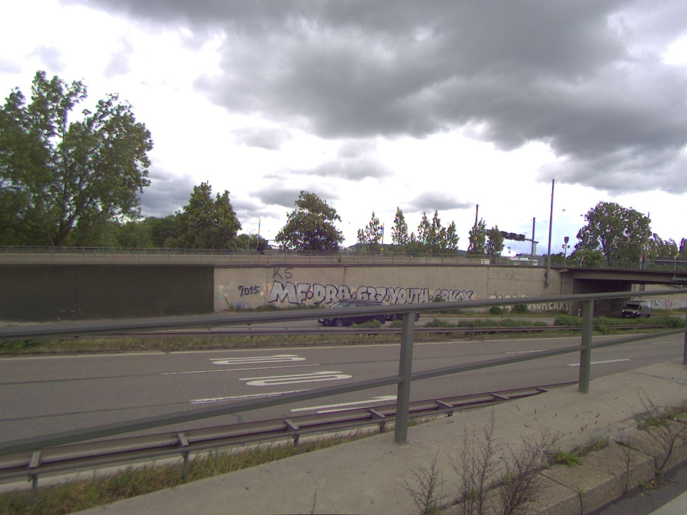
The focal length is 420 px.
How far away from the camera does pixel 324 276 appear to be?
39.5 m

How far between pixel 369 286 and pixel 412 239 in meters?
32.7

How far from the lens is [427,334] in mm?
26144

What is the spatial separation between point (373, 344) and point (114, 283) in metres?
19.6

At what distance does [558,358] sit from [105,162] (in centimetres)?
4079

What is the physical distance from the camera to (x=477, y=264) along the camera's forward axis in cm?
5283

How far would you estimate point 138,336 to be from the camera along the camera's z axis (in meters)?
17.5

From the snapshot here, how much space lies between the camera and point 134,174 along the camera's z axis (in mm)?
40096

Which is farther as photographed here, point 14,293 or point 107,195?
point 107,195

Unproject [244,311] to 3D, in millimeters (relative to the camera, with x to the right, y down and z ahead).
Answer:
(-7795, 4087, 32749)

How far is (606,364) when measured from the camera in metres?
21.1

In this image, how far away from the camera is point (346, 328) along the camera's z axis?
23.2 meters

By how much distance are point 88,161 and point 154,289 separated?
21022mm

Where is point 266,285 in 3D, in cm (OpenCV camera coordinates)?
(-667, 230, 3618)

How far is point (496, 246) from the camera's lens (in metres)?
72.3

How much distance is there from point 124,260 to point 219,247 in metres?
10.6

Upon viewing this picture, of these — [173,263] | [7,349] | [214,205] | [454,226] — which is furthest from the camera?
[454,226]

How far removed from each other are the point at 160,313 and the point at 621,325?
1606 inches

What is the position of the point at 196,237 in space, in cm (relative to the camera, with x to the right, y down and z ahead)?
(-1477, -191, 4178)

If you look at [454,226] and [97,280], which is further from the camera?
[454,226]

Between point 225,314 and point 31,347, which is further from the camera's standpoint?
point 225,314

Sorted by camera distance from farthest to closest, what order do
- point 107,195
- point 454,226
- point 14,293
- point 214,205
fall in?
point 454,226, point 214,205, point 107,195, point 14,293

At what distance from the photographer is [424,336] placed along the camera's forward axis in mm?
25734
